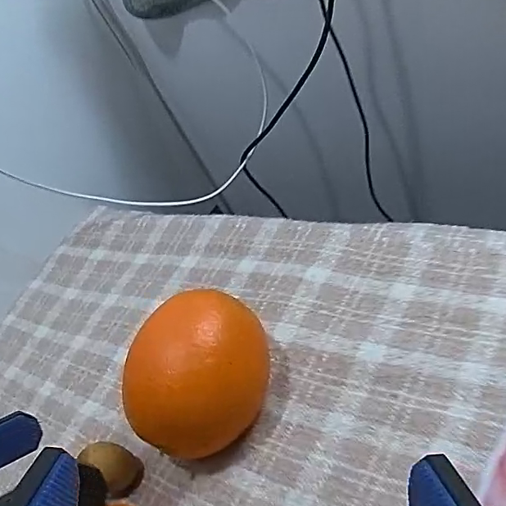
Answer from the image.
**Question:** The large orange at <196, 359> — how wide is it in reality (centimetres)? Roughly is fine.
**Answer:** 6

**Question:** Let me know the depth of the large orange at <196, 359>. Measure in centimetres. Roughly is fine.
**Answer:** 20

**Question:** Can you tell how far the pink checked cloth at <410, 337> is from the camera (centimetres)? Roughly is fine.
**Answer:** 22

